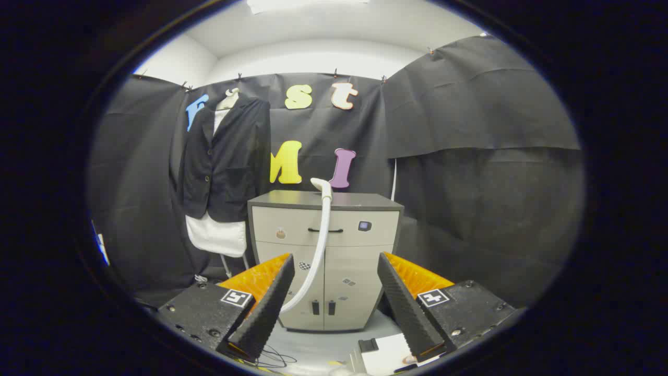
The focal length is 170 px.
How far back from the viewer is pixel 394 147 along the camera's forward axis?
1.01 metres

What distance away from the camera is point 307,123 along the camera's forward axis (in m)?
1.05

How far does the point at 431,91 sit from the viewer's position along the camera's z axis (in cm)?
59.5

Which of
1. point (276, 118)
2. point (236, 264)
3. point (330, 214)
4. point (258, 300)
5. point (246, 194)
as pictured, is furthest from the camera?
point (276, 118)

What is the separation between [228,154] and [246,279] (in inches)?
25.08

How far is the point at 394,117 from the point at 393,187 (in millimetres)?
548

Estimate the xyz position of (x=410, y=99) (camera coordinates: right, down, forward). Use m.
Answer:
(0.419, -0.605, 0.771)

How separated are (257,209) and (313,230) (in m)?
0.20

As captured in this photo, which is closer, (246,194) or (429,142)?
(246,194)

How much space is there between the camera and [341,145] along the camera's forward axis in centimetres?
110.9

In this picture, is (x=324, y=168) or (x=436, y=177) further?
(x=324, y=168)

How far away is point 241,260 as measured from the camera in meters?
0.65

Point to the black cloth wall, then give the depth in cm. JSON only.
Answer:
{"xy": [470, 183], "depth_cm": 53.5}

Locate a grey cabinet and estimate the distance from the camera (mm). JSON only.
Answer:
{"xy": [327, 262], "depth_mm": 552}

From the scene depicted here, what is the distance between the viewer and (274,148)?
1.02 meters

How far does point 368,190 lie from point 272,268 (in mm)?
1088

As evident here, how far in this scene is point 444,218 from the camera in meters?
0.68

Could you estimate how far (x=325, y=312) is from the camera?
61.1 cm

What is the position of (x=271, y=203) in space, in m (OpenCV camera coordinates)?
(-0.213, 0.047, 0.504)
